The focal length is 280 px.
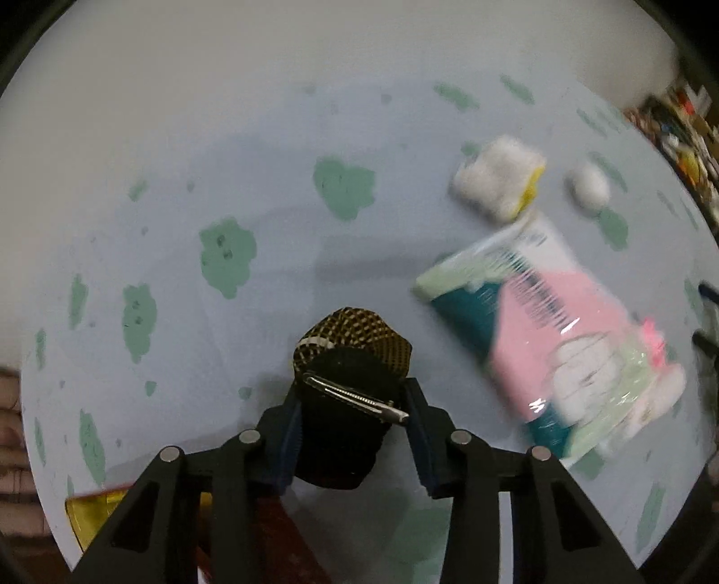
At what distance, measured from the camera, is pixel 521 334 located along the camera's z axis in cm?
11.2

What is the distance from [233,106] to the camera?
202mm

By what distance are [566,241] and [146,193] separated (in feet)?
1.221

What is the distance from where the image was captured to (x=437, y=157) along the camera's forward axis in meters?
0.178

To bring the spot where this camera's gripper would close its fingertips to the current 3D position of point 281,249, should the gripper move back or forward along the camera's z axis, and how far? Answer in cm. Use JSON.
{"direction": "forward", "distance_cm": 3.2}

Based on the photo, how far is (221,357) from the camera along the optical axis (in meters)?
0.149

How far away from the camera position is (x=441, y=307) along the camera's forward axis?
0.140 metres

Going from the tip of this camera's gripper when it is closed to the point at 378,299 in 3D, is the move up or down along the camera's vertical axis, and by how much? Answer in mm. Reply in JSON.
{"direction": "up", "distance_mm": 40}

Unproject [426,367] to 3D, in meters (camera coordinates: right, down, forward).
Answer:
(0.037, 0.030, 0.135)

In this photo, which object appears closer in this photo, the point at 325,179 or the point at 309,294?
the point at 309,294

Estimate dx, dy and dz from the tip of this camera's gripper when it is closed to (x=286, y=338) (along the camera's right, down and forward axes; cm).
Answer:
(-3.6, -1.9, 1.5)

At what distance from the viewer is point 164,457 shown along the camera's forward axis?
0.191ft

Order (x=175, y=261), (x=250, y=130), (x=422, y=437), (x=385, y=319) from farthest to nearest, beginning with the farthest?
(x=250, y=130) > (x=175, y=261) > (x=385, y=319) > (x=422, y=437)

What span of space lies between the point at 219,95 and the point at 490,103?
285mm

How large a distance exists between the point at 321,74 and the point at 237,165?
136mm

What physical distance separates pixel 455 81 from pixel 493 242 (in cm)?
24.2

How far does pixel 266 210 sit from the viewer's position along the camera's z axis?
0.572 feet

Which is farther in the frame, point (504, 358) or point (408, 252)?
point (408, 252)

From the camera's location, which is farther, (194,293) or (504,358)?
(194,293)

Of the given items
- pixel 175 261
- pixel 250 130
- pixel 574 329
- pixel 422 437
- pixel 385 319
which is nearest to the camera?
pixel 422 437

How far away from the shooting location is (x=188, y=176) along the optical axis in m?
0.200

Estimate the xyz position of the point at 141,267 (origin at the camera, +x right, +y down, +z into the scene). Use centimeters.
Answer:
(-17.3, -3.4, 17.4)

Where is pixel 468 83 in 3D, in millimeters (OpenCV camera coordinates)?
(134, -264, 221)

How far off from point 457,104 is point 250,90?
0.683 ft

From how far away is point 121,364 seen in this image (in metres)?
0.153

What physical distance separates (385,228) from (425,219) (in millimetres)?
26

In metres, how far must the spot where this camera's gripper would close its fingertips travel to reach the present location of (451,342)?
0.055
